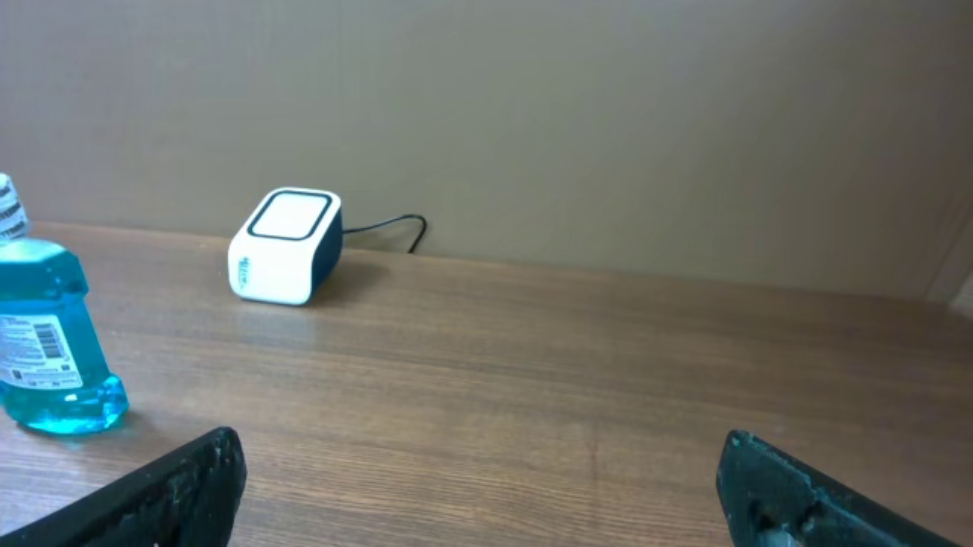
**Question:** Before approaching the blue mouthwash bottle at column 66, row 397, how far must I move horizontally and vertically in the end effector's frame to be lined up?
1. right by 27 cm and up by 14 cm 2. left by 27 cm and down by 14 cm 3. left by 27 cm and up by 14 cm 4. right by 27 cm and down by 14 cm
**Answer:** 2.

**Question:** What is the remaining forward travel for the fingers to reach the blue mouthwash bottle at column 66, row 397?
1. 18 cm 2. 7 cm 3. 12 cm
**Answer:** 1.

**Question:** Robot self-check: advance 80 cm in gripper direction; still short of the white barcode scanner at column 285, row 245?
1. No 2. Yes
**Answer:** 1.

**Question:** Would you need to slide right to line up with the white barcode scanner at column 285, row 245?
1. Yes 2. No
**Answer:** 2.

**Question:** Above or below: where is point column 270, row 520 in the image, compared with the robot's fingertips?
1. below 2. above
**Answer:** 1.

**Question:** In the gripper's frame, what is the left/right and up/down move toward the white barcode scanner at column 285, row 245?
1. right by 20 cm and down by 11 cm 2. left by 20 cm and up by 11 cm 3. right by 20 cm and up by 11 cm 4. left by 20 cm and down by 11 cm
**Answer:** 4.

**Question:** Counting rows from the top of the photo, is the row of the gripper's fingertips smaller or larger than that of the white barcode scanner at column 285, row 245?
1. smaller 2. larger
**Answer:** 2.

